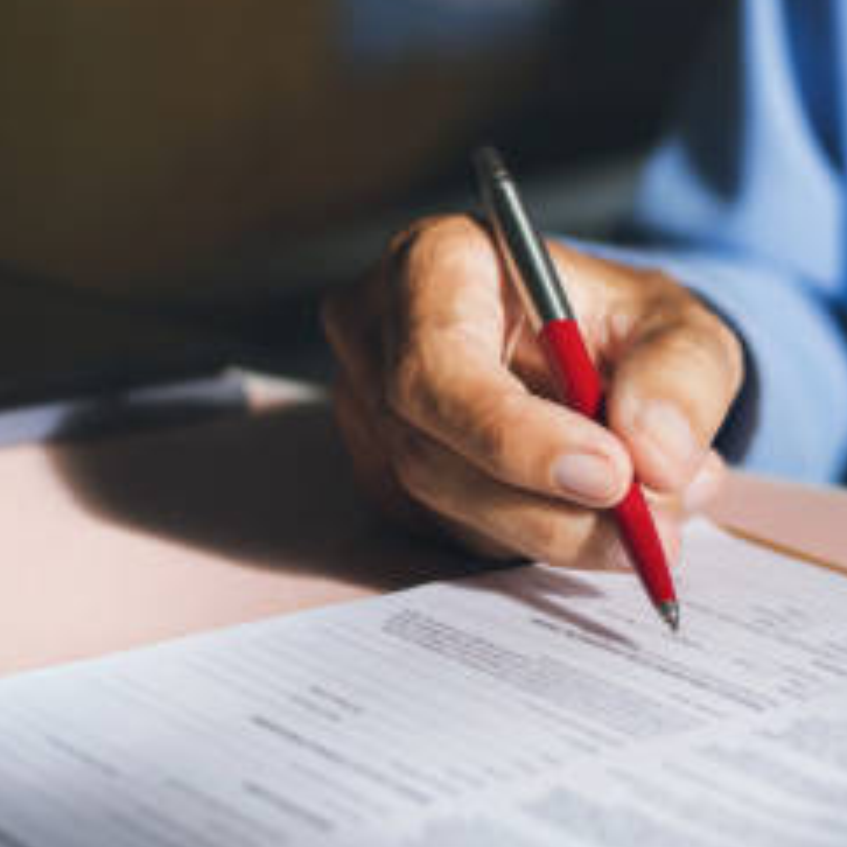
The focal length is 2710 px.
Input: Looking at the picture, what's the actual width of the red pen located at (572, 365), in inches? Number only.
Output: 0.3
